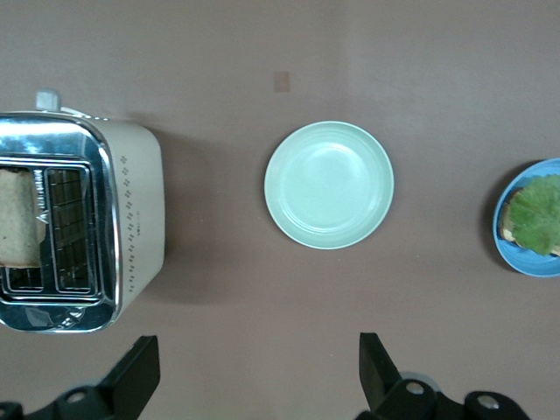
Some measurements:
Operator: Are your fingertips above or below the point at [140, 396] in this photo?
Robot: Above
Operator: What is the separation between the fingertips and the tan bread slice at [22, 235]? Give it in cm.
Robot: 33.6 cm
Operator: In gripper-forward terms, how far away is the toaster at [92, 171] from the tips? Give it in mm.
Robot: 196 mm
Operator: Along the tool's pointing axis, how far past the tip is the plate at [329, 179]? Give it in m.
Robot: 0.381 m
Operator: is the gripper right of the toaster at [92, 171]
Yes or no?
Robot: Yes
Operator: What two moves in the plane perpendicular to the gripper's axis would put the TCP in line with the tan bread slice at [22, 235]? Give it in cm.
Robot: Left by 27.0 cm, up by 2.1 cm
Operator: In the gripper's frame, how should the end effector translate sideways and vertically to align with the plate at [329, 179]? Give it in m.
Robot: Right by 0.083 m, up by 0.083 m
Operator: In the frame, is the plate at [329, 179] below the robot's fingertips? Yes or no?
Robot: No
